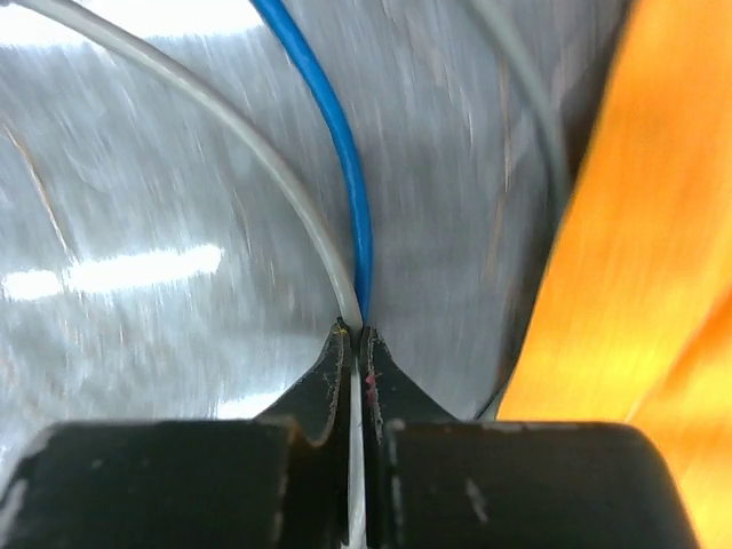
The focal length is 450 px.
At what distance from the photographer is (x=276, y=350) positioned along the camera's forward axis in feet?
0.497

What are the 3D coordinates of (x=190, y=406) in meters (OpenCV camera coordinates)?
(-0.060, 0.045, 0.153)

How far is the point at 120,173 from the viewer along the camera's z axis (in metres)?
0.125

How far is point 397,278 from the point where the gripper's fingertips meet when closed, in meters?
0.024

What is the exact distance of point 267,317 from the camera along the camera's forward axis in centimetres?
14.7

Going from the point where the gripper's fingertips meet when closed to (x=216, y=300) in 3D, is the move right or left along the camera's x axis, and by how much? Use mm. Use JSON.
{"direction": "left", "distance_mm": 45}

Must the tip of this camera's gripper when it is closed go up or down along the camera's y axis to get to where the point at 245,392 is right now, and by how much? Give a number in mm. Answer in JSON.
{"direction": "down", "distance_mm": 20}

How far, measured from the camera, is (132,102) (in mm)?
119

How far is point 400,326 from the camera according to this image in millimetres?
157

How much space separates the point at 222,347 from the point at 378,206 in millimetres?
69

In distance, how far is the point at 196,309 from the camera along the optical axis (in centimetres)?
14.2

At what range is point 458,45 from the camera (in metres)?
0.129

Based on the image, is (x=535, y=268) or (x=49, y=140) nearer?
(x=49, y=140)

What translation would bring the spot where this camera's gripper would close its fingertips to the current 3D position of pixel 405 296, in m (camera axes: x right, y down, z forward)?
(0.016, -0.014, 0.004)

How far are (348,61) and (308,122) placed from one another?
2.0 centimetres

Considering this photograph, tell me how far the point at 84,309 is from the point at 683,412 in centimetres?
20.9

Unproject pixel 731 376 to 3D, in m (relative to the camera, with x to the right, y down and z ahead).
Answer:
(0.129, 0.035, 0.155)

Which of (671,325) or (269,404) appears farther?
(269,404)

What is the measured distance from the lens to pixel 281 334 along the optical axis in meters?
0.150

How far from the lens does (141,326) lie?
140 millimetres

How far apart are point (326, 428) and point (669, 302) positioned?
117 mm

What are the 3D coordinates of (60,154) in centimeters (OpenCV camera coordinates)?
(-8.3, -3.3, 12.0)

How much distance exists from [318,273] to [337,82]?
0.058m

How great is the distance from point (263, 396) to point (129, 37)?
11.5 cm

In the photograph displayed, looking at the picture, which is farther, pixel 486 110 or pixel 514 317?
pixel 514 317
